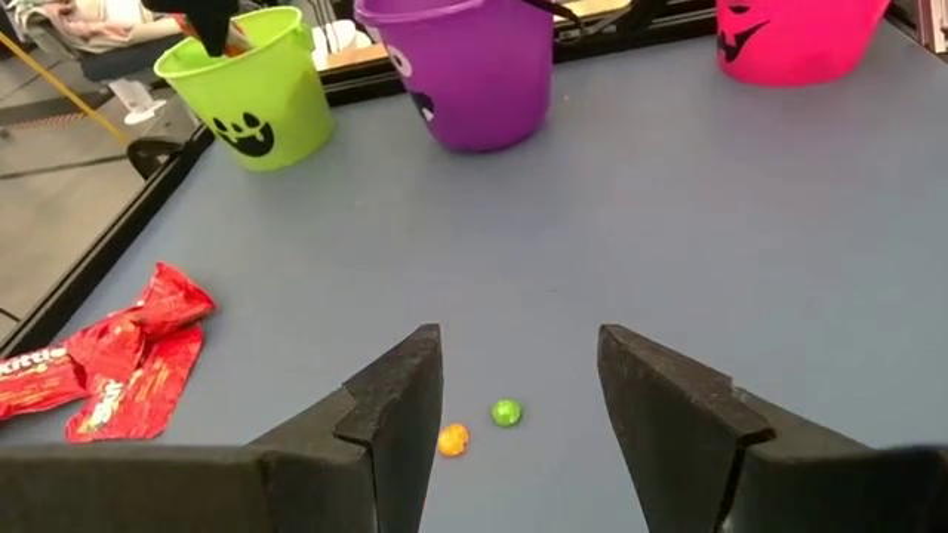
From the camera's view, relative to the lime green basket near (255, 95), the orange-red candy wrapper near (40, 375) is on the left.
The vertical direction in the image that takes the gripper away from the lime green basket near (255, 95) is down.
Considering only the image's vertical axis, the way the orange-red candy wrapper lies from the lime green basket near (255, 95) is down.
